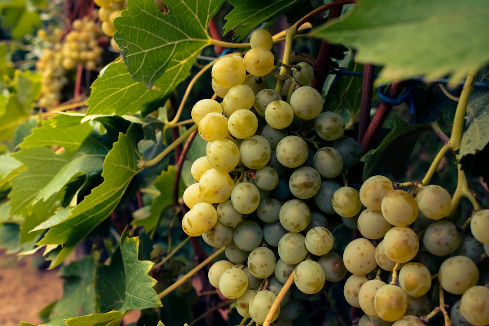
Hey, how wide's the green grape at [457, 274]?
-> 16 millimeters
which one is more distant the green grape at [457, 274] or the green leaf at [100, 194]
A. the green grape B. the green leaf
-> B
